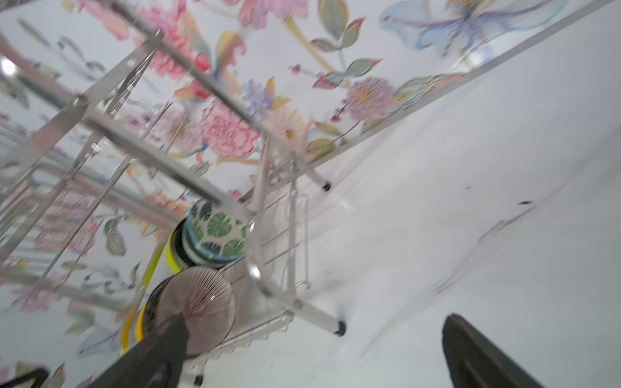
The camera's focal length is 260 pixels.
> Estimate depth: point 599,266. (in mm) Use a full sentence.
Measured from the camera, point 599,266 is 202 millimetres away.
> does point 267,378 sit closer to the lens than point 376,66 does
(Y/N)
Y
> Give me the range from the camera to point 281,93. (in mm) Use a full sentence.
Looking through the camera, point 281,93 is about 499 millimetres away.
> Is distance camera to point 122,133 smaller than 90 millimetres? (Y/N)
N
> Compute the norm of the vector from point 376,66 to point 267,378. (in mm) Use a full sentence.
The segment joining point 376,66 and point 267,378 has a length of 476 millimetres.
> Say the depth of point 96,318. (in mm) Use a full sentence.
In this image, the depth of point 96,318 is roughly 692 millimetres.
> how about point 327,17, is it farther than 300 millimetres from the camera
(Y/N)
Y
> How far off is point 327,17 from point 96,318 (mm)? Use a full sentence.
distance from point 96,318 to point 327,17 is roughly 851 millimetres
